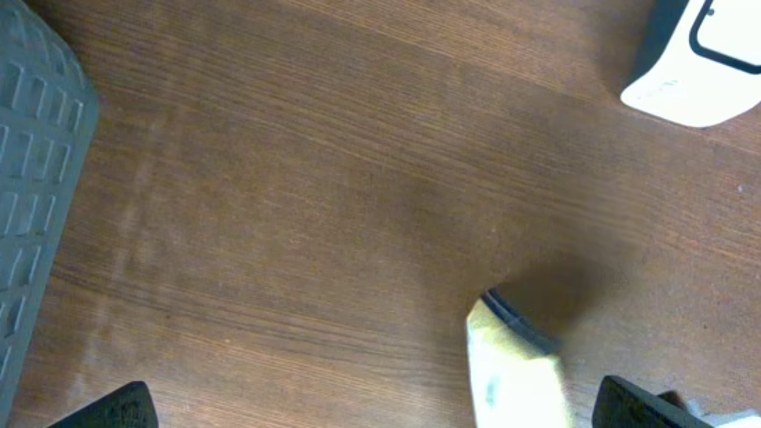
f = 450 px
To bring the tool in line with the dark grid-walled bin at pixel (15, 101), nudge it left.
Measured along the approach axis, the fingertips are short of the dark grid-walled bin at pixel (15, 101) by 18 centimetres.
